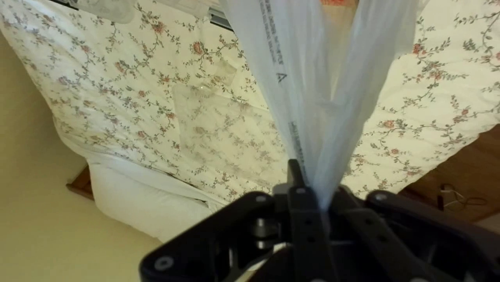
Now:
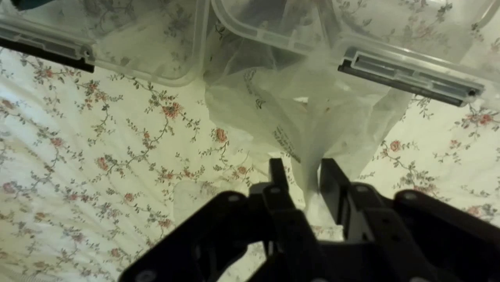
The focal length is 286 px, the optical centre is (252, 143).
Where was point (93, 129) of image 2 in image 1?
[108, 40]
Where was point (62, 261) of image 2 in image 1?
[108, 136]
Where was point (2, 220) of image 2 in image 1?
[64, 104]
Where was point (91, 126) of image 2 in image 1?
[106, 37]
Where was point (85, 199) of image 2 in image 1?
[113, 93]
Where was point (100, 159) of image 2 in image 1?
[117, 63]
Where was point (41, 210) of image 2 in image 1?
[86, 99]
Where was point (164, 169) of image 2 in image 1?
[161, 74]
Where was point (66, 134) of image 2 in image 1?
[90, 42]
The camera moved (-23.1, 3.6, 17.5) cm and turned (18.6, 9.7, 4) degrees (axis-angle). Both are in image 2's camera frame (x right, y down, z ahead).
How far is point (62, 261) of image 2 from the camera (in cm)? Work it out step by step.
In image 1: (108, 136)
Lens distortion: small
Corrected for the turn = (108, 136) rotated by (-18.6, -9.7, -4) degrees = (33, 251)
Disparity in x = 33 - 62 = -29 px
Pixels from centre = 33 - 252 = -219 px
Depth = (focal length * move right - pixels from centre * move ahead) / disparity = (286 * (-23.1) - (-219) * 17.5) / (-29) = (-6606.6 - (-3832.5)) / (-29) = -2774.1 / (-29) = 95.7 cm
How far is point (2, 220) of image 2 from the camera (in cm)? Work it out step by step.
In image 1: (64, 104)
Lens distortion: small
Corrected for the turn = (64, 104) rotated by (-18.6, -9.7, -4) degrees = (-19, 217)
Disparity in x = -19 - 2 = -21 px
Pixels from centre = -19 - 252 = -271 px
Depth = (focal length * move right - pixels from centre * move ahead) / disparity = (286 * (-23.1) - (-271) * 17.5) / (-21) = (-6606.6 - (-4742.5)) / (-21) = -1864.1 / (-21) = 88.8 cm
